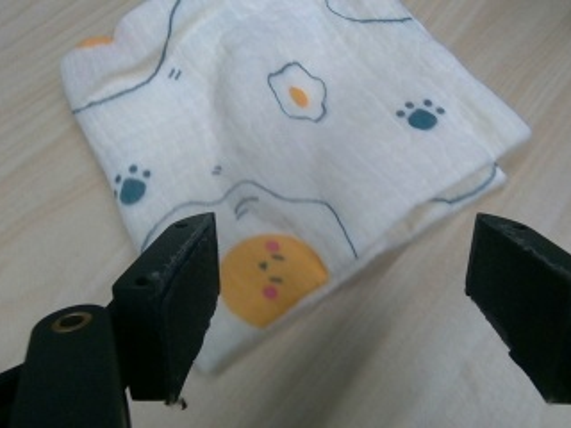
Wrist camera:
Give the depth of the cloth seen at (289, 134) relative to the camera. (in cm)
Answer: Relative to the camera, the cloth seen at (289, 134) sits at a depth of 14.9 centimeters.
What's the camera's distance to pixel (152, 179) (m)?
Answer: The camera is separated from pixel (152, 179) by 0.147 meters.
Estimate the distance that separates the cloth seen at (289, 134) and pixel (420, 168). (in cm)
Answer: distance from the cloth seen at (289, 134) to pixel (420, 168) is roughly 5.1 centimeters
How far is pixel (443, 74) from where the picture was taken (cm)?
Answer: Pixel (443, 74) is at a depth of 15.4 centimeters.
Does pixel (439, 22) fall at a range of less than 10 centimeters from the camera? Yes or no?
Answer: No
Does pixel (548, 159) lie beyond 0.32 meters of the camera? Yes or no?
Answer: No
